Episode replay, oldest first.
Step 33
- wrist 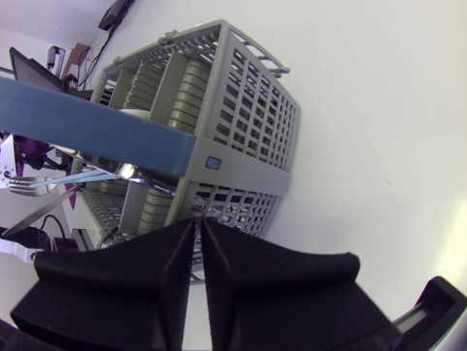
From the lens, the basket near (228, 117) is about 11.2 centimeters away.
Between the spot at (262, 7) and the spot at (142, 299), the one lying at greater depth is the spot at (262, 7).
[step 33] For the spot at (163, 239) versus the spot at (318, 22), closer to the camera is the spot at (163, 239).
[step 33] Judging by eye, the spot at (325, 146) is 17.4 centimeters from the camera.
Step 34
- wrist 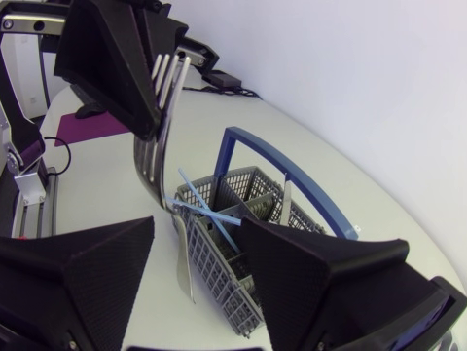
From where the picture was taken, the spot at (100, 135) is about 58.9 centimeters away.
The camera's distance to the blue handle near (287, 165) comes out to 21.9 centimeters.
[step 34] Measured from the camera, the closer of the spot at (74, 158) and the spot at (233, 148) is the spot at (233, 148).
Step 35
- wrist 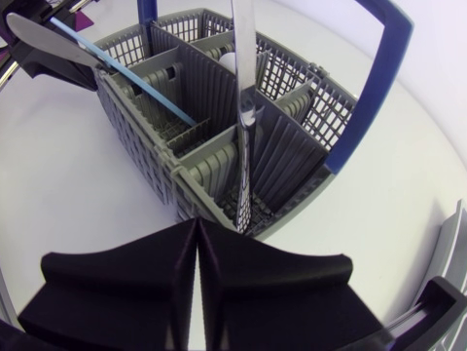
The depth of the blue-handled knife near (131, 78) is 15.4 centimeters.
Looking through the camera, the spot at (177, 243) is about 6.6 centimeters away.
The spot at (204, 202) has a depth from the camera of 10.0 centimeters.
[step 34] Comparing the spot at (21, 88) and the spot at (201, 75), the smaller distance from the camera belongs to the spot at (201, 75).
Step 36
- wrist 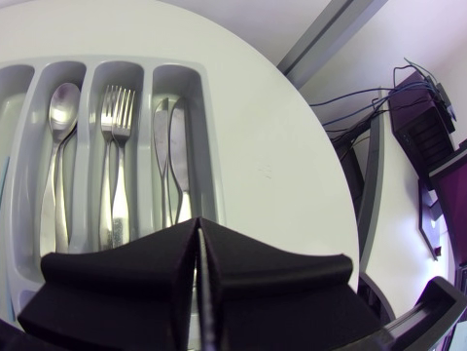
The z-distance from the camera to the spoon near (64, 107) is 18.2 centimeters.
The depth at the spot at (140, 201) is 19.4 centimeters.
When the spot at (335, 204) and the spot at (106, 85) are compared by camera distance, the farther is the spot at (335, 204).
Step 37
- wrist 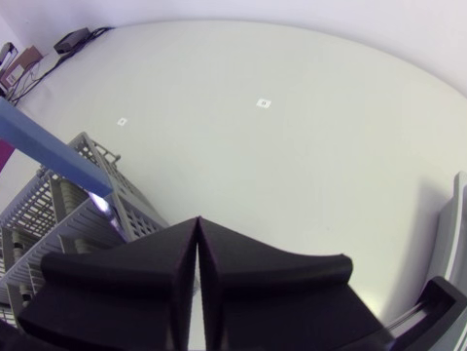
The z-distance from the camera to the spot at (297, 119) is 27.9 centimeters.
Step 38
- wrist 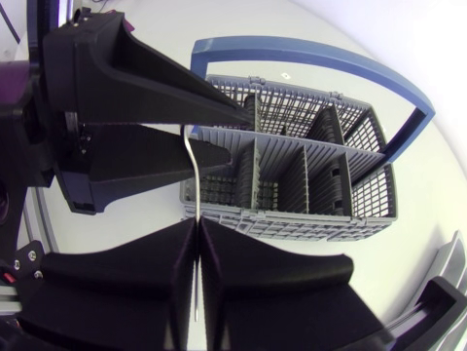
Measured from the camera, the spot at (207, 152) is 13.3 centimeters away.
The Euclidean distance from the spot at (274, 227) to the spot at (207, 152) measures 10.9 centimeters.
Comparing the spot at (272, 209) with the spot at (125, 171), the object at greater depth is the spot at (272, 209).
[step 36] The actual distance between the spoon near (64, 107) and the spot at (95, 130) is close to 4.7 centimeters.
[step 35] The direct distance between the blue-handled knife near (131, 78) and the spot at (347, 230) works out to 27.2 centimeters.
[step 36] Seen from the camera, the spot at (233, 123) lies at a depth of 30.5 centimeters.
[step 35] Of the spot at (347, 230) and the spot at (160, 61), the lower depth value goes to the spot at (160, 61).
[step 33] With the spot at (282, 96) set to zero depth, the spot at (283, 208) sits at 4.0 centimeters.
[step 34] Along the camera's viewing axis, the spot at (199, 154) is 59.6 centimeters out.
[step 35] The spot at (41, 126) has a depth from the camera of 23.5 centimeters.
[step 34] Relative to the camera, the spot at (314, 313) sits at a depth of 5.5 centimeters.
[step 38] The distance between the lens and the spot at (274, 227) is 20.3 centimeters.
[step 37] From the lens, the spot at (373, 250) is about 18.8 centimeters away.
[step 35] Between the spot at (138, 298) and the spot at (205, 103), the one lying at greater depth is the spot at (205, 103).
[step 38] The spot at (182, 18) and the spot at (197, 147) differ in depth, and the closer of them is the spot at (197, 147).
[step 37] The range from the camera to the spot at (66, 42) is 61.3 centimeters.
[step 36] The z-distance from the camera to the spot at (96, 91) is 19.6 centimeters.
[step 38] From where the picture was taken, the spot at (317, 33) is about 51.1 centimeters away.
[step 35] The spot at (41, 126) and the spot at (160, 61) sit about 23.7 centimeters from each other.
